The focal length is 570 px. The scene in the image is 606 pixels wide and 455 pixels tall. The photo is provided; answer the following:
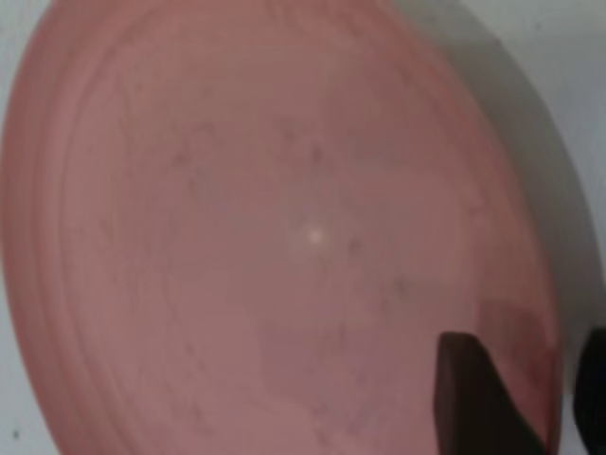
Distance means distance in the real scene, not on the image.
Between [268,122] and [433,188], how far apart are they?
0.168 feet

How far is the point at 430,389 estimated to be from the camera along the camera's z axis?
14.7 centimetres

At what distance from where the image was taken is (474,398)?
3.77 inches

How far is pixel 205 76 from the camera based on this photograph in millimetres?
172

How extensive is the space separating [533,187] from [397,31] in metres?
0.048

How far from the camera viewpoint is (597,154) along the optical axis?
0.401ft

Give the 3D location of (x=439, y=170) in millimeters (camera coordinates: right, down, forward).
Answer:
(34, -15, 137)

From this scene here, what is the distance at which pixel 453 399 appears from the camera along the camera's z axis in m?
0.098

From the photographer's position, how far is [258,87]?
0.162 m

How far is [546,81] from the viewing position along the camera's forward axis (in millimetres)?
126

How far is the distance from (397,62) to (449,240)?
0.045 metres

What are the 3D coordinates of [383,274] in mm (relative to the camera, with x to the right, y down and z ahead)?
(22, 11, 149)

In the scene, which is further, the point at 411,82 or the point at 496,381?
the point at 411,82

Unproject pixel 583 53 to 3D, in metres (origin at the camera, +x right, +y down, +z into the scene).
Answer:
(0.059, -0.037, 0.121)

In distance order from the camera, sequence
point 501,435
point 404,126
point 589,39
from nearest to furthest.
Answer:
point 501,435
point 589,39
point 404,126

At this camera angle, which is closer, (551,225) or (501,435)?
(501,435)

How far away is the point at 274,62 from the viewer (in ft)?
0.520

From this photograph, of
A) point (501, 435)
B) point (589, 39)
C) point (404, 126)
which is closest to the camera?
point (501, 435)

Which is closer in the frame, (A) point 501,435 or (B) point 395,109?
(A) point 501,435

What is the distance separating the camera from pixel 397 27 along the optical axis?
13.9cm

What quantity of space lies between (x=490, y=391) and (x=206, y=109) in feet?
0.379
